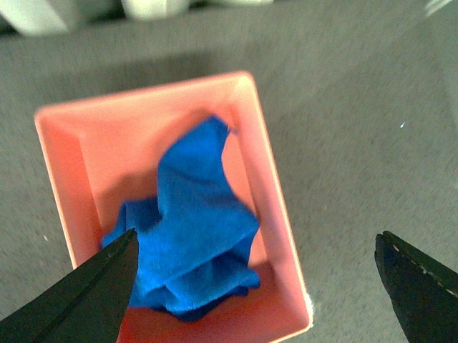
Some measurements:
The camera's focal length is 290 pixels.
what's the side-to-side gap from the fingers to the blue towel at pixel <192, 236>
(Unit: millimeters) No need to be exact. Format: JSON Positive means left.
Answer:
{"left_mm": 47}
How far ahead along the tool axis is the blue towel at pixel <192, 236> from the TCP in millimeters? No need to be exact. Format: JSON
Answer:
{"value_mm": 148}
